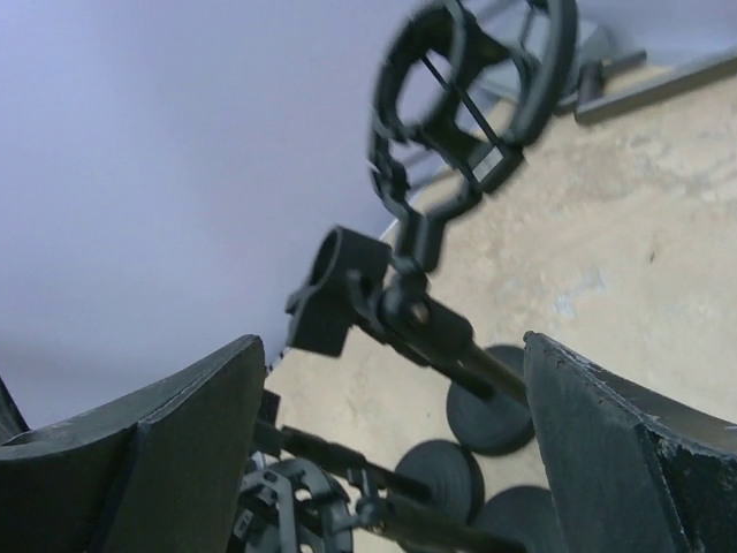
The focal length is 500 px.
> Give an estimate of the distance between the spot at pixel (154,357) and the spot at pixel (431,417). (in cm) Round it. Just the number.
50
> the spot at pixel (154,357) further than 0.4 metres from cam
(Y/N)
Y
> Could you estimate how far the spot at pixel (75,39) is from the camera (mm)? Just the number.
605
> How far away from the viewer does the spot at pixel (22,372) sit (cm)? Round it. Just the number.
76
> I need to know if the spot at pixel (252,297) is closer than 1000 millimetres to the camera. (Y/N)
Y
